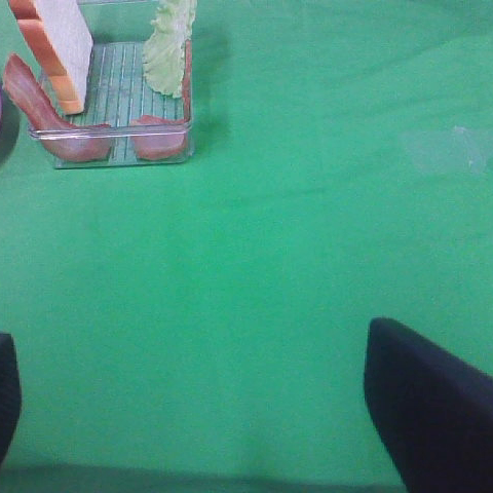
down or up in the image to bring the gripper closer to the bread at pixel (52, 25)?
Up.
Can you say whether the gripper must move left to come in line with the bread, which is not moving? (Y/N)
Y.
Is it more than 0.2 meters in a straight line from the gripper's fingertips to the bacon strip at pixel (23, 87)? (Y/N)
Y.
